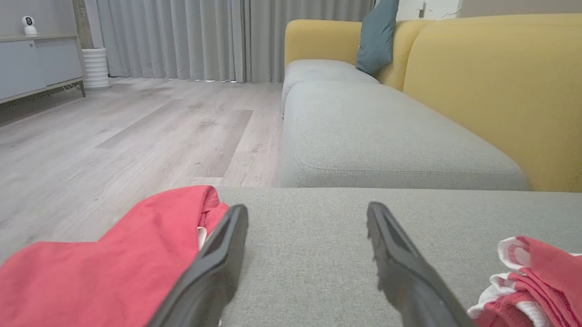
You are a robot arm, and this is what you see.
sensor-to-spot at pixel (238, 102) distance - 2.7 meters
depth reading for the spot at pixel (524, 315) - 0.2 meters
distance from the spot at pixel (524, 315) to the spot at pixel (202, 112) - 2.4 meters
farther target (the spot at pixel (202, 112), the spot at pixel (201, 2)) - the spot at pixel (201, 2)
